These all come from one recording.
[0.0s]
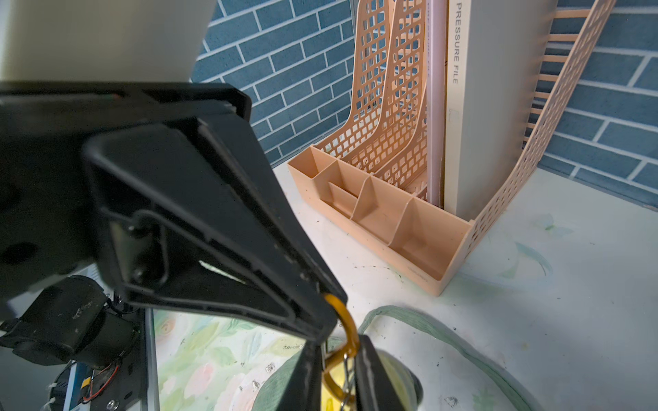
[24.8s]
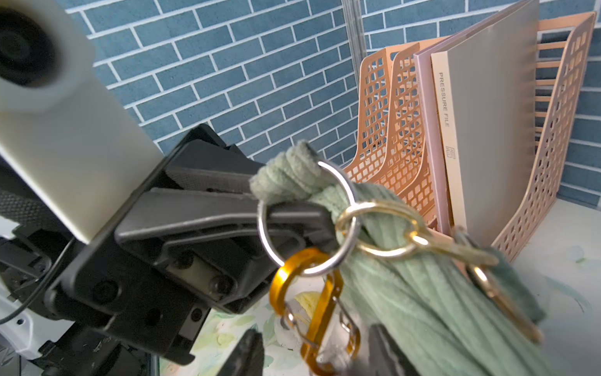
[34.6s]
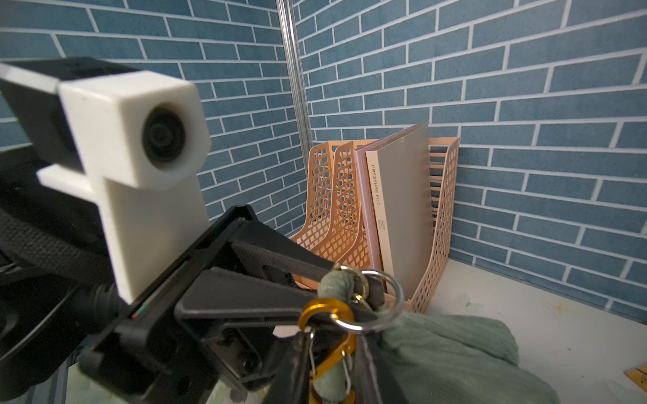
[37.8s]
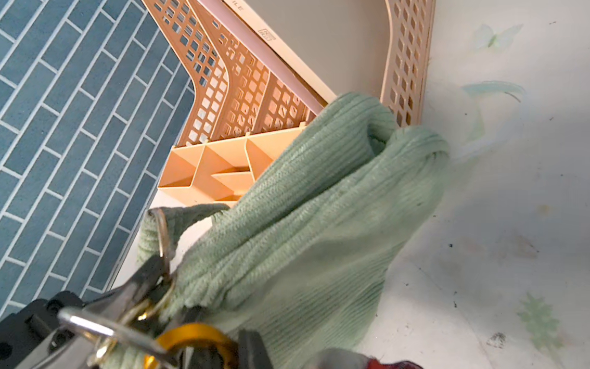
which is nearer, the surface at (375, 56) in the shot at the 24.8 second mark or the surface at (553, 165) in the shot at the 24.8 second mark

The closer one is the surface at (553, 165) in the shot at the 24.8 second mark.

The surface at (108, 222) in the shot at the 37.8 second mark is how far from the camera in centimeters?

66.9 centimetres from the camera.

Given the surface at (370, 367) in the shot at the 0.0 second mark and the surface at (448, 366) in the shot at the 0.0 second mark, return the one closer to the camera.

The surface at (370, 367) in the shot at the 0.0 second mark.

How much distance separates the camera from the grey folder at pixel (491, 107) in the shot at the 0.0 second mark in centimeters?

24.8 centimetres or so.

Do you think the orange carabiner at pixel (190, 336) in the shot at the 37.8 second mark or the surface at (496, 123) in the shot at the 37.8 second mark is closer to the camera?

the orange carabiner at pixel (190, 336) in the shot at the 37.8 second mark

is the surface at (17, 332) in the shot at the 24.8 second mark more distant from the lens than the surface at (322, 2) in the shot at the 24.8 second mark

no

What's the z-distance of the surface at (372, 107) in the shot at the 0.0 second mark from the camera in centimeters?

Estimated at 52.5 centimetres.

